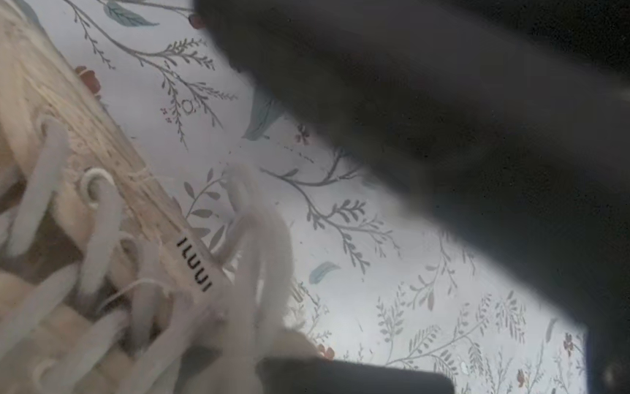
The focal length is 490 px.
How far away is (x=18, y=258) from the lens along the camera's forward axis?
10.0 cm

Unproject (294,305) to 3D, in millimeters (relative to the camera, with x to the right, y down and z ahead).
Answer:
(-12, 47, 230)

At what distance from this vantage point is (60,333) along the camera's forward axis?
9.8 centimetres

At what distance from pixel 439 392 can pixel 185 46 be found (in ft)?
0.470

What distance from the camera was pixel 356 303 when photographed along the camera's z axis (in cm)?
26.4

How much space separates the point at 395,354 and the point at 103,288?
209 mm

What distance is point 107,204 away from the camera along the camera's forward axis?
10.8cm

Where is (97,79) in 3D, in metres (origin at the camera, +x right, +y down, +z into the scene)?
(-0.075, -0.038, 0.160)

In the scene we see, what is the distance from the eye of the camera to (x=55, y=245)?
105mm

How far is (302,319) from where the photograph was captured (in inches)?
9.16

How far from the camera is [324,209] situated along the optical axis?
25.4cm

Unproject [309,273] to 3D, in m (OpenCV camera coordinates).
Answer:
(-0.005, 0.035, 0.240)

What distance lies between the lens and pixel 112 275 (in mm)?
106

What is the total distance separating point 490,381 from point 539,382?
78 mm

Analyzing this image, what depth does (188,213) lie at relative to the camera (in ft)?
0.599
